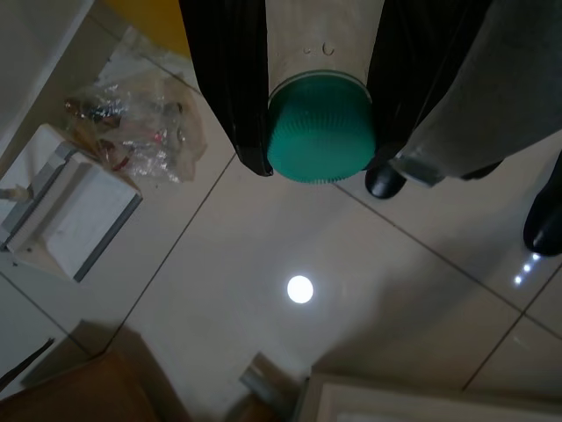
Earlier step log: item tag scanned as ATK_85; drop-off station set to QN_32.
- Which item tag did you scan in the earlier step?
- ATK_85
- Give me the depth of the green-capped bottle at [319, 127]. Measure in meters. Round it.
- roughly 0.08 metres
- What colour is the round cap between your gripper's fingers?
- Green
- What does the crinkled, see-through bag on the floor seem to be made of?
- It seems to be made of clear, thin plastic.
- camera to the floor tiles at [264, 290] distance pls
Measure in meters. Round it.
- roughly 0.64 metres
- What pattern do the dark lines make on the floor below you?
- The dark lines form a grid of large tiles.
